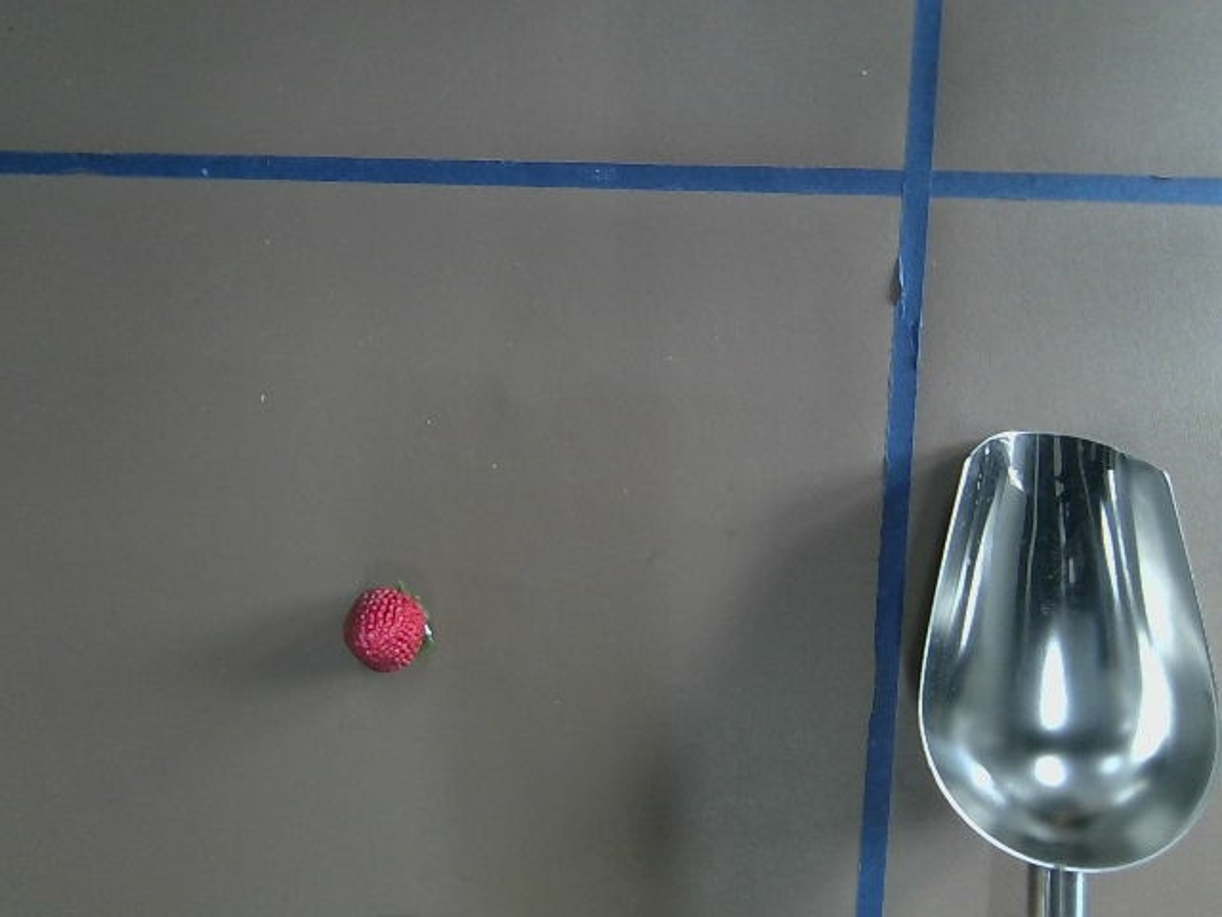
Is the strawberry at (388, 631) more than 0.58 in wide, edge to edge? yes
